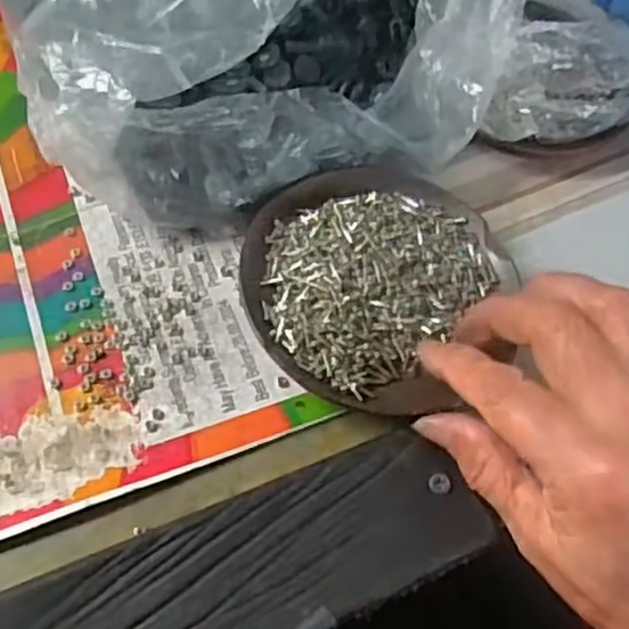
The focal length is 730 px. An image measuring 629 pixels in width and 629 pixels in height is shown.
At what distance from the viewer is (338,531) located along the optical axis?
0.863 ft

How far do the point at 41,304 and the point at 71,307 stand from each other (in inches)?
0.49

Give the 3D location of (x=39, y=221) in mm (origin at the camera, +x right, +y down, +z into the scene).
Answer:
(-124, -42, 317)

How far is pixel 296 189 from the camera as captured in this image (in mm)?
322

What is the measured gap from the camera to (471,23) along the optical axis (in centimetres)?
34.9

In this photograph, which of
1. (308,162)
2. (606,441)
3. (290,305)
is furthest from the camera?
(308,162)

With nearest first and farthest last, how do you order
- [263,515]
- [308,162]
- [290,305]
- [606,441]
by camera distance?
[606,441]
[263,515]
[290,305]
[308,162]

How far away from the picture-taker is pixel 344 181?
1.086ft

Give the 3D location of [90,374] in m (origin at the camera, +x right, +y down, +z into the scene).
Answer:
(-0.088, 0.023, 0.284)

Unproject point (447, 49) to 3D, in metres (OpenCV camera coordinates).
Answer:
(0.064, -0.128, 0.348)

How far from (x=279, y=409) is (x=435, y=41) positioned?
7.60 inches

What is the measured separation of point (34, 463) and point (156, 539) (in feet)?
0.18

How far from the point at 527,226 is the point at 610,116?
7.3 cm

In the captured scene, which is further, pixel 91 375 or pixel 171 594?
pixel 91 375

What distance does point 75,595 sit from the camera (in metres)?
0.24

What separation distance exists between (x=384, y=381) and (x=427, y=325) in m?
0.03

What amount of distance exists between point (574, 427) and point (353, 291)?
98 mm

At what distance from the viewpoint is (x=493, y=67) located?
1.126 ft

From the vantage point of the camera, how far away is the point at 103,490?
0.26m

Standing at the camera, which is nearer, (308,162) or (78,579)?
(78,579)

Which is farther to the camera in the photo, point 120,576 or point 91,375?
point 91,375

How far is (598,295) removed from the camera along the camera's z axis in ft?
0.85

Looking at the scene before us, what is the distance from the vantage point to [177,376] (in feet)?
0.95
